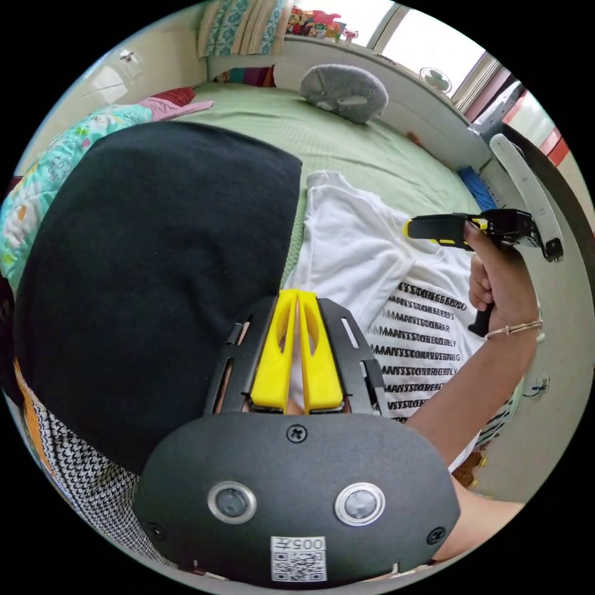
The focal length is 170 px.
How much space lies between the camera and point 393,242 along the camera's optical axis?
32.7cm

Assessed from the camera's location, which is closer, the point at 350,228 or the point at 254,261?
the point at 254,261

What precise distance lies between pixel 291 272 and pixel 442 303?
35.7cm

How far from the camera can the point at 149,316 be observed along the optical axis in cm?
10.6

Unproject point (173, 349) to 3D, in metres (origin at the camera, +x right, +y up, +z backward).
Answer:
(-0.102, -0.038, -0.114)

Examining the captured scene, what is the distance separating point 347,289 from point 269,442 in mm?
243

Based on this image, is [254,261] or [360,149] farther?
[360,149]

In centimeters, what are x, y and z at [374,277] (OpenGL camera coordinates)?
(13.3, 4.2, -29.9)

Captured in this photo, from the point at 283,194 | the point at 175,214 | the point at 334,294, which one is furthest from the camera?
the point at 334,294

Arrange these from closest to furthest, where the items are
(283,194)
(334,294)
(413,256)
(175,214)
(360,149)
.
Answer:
1. (175,214)
2. (283,194)
3. (334,294)
4. (413,256)
5. (360,149)

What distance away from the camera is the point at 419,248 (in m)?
0.354

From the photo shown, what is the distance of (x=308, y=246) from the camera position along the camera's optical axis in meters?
0.245

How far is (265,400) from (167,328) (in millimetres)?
108

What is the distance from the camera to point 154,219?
11.1cm

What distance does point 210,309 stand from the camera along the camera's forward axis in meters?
0.136

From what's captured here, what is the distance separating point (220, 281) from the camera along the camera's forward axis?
0.143m

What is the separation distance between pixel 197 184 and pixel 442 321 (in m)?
0.492

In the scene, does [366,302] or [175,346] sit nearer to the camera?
[175,346]

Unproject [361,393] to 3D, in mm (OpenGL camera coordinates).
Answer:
(25, -38, -64)

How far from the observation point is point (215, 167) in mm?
145

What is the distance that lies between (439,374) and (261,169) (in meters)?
0.484

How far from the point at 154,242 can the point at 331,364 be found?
165 millimetres

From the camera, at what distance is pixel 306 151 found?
372mm
